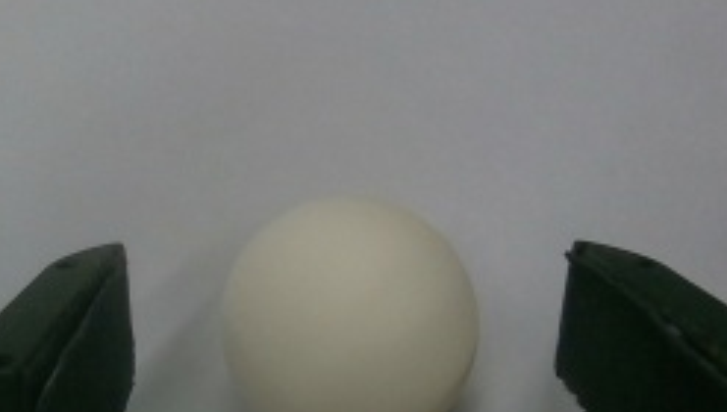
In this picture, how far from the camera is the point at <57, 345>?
About 2.6 inches
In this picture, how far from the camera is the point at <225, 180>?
About 5.6 inches
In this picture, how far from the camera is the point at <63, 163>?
About 5.4 inches
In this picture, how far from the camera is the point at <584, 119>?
About 7.0 inches
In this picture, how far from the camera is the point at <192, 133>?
About 5.9 inches
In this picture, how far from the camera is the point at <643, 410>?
About 3.2 inches
